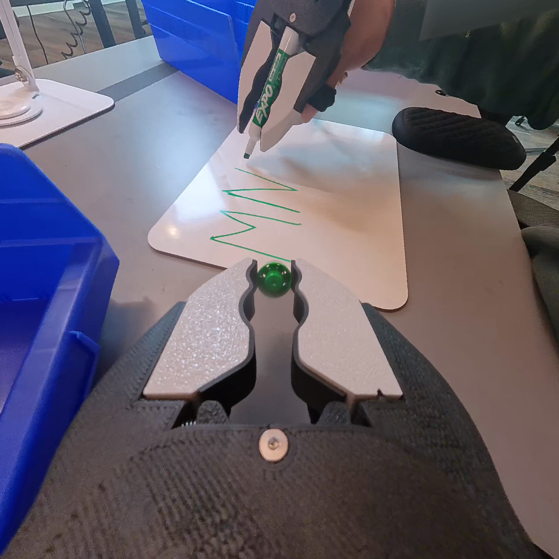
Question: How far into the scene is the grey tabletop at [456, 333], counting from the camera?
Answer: 18.9 cm

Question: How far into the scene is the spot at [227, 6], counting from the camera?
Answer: 51.0 cm

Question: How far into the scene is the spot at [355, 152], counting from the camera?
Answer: 33.5 cm

